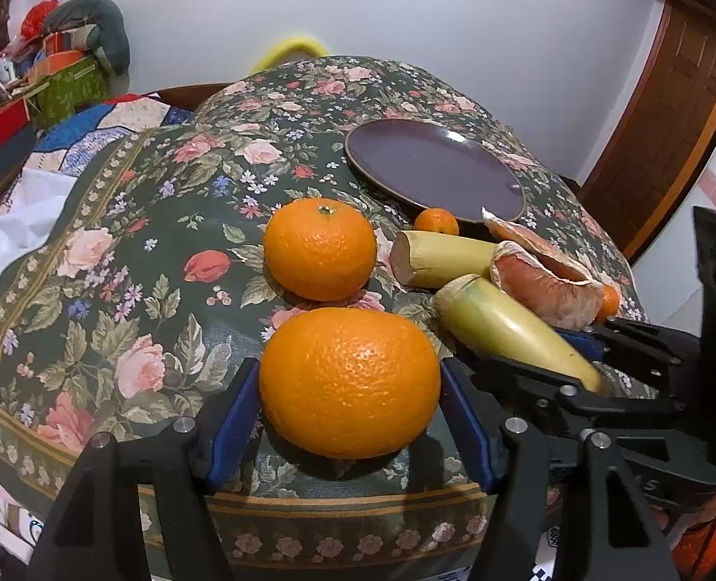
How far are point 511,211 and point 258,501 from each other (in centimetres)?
29.6

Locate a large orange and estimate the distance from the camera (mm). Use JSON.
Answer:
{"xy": [350, 382], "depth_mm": 88}

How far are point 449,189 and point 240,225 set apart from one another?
19.8 centimetres

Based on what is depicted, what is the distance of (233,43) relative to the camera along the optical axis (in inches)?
39.37

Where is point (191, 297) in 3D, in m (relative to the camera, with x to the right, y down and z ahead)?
(-0.089, 0.004, 0.150)

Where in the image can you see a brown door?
(666,124)

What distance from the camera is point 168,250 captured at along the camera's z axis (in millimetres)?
167

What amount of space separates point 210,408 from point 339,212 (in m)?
0.12

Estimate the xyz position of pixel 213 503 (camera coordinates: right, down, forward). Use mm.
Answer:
(-59, 88, 96)

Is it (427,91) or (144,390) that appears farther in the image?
(427,91)

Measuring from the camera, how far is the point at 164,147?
0.880ft

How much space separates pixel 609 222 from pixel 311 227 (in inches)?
91.26

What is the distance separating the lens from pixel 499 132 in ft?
1.85

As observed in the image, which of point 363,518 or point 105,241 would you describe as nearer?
point 363,518

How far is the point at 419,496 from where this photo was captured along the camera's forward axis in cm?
11.5

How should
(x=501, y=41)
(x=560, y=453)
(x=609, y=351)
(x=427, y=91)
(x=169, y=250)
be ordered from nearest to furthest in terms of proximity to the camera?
(x=560, y=453) → (x=609, y=351) → (x=169, y=250) → (x=427, y=91) → (x=501, y=41)

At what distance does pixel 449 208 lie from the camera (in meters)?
0.26

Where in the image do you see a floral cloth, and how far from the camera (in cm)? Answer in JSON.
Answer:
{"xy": [138, 261], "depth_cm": 16.1}

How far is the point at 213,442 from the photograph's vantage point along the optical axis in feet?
0.22

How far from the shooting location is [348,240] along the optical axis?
155 mm
